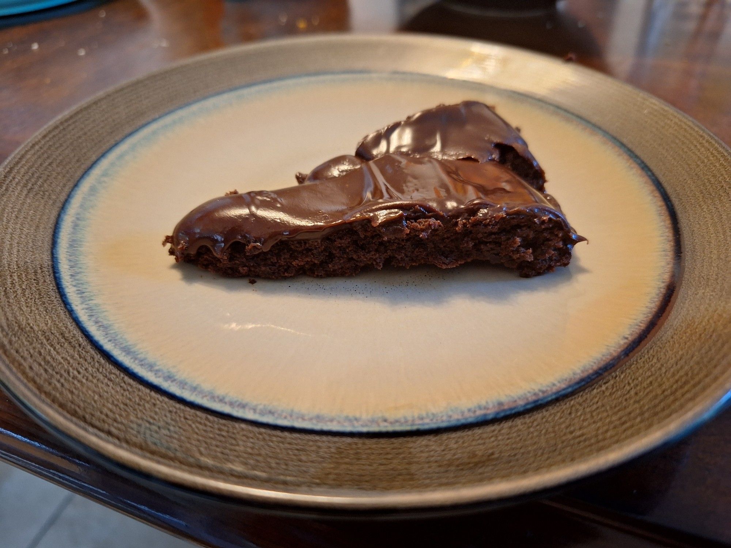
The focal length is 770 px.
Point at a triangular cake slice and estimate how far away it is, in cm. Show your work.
Location: (392, 207)
Opposite edges: (164, 242), (541, 186)
Apparent size = sqrt((541 - 164)^2 + (242 - 186)^2) = 381 px
True size: about 10.8 cm
Distance = focal length * true size / apparent size = 770 * 10.8 / 381 = 21.8 cm
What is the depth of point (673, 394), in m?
0.17
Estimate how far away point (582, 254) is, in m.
0.22
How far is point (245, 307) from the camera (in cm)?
21.0
